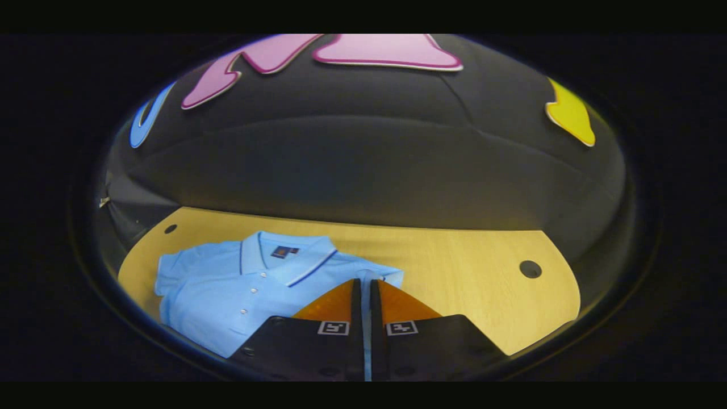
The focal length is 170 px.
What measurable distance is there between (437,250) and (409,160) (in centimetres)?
17.8

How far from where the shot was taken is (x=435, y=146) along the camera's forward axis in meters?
0.191

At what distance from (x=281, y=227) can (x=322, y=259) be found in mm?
155

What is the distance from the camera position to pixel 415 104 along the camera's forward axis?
0.147m

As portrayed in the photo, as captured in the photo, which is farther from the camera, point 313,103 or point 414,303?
point 313,103

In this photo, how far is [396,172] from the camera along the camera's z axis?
23.7cm

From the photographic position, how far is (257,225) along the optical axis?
34.3 cm

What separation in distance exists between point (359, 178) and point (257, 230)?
0.263 m

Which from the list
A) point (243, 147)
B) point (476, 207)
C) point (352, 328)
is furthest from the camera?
point (476, 207)

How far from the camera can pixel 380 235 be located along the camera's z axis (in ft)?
1.047

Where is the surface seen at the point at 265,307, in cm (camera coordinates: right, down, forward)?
(-13.2, 13.6, 16.8)

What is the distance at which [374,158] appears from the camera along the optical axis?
22.1 cm

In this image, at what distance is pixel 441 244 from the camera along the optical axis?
0.950ft

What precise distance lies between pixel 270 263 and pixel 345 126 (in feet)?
0.841

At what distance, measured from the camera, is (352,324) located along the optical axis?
2.83 inches

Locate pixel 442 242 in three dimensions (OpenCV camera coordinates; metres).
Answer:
(0.146, 0.051, 0.295)

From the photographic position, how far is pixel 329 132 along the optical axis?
189 millimetres

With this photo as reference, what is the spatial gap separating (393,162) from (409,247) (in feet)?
0.532

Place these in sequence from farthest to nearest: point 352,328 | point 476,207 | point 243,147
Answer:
1. point 476,207
2. point 243,147
3. point 352,328

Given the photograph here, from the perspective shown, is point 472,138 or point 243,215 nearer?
point 472,138

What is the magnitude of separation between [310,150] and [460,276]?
0.309 m

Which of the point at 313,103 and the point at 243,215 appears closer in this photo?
the point at 313,103

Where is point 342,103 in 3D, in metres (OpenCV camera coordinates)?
(-0.025, -0.152, 0.154)
